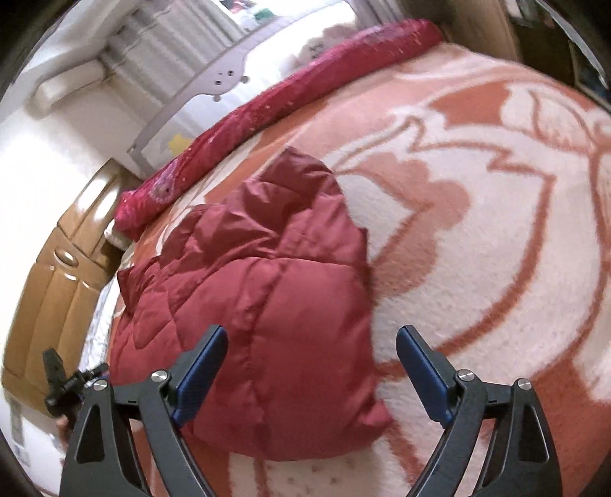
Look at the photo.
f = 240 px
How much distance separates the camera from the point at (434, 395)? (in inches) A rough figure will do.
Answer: 3 in
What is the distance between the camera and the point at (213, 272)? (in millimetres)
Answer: 215 mm
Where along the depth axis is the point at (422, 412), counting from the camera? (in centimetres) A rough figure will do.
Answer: 13 cm
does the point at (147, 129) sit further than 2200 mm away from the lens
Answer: No
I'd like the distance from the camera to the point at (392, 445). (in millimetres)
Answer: 127 mm
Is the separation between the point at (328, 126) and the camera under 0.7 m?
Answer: Yes
